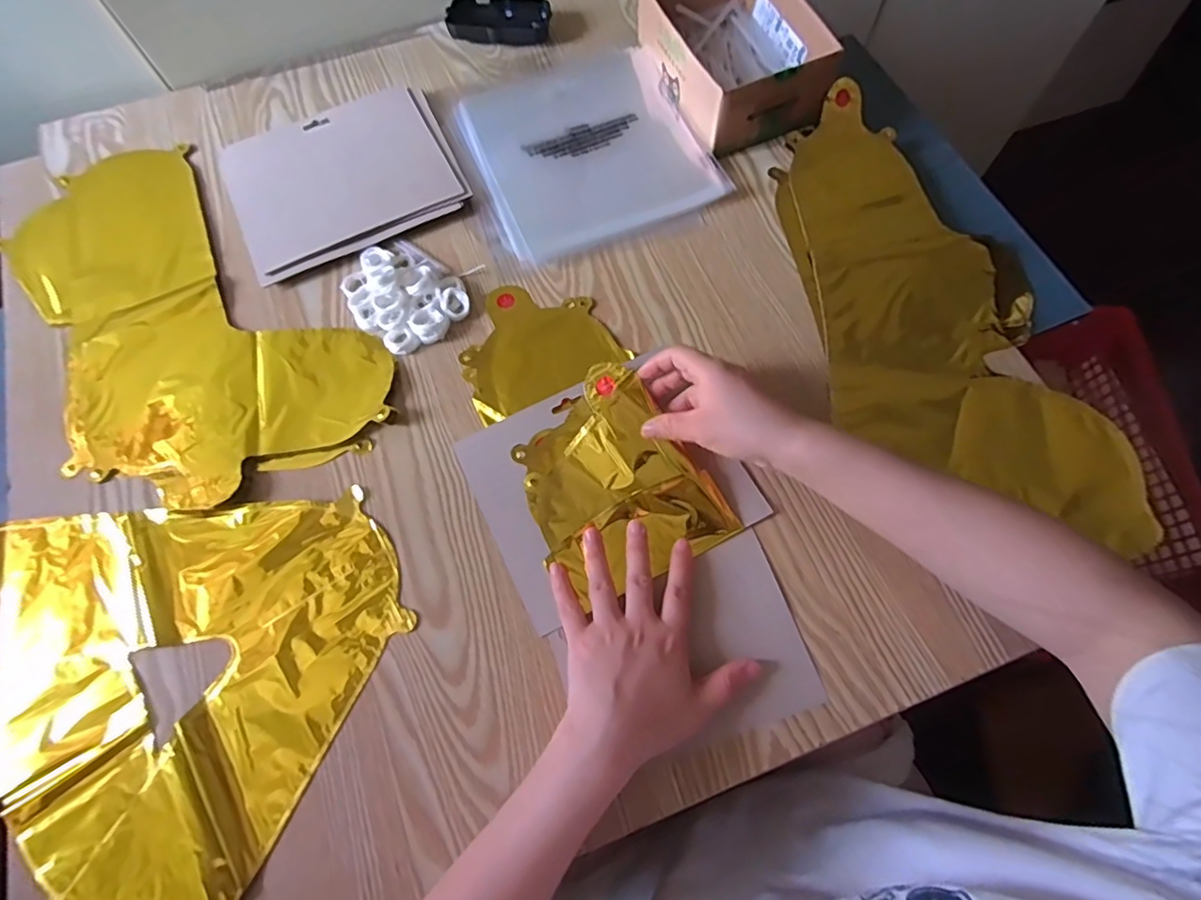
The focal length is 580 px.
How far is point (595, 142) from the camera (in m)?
0.563
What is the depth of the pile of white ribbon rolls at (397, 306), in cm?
50.1
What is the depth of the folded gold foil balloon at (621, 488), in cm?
43.9
